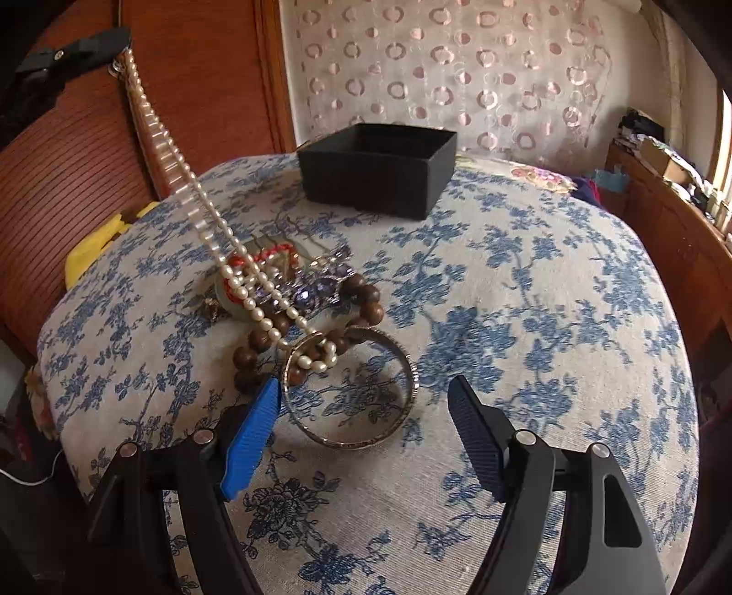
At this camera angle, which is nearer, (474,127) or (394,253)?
(394,253)

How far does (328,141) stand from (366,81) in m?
1.974

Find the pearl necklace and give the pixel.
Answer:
(206, 220)

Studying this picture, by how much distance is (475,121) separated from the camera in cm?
154.7

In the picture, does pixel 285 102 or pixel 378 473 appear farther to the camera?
pixel 285 102

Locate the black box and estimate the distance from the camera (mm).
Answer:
(380, 167), 209 mm

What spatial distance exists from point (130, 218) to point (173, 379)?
642 mm

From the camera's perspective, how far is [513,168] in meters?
1.050

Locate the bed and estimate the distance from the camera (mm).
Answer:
(526, 284), 175 mm

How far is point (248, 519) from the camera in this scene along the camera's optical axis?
9.2 centimetres

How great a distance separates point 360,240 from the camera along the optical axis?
218mm

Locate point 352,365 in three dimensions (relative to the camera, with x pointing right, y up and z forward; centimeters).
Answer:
(-0.6, -3.0, 14.5)

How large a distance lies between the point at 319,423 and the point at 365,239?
0.477 feet

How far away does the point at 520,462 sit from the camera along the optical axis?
6.1 centimetres

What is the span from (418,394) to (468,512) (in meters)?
0.063

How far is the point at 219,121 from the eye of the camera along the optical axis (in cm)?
84.4

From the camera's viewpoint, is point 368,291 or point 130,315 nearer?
point 368,291

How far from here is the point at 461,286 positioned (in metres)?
0.178

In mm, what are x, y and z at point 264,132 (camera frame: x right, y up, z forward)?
(-482, 850, 1107)

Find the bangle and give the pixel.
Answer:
(350, 389)

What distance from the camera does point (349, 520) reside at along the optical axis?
94 mm
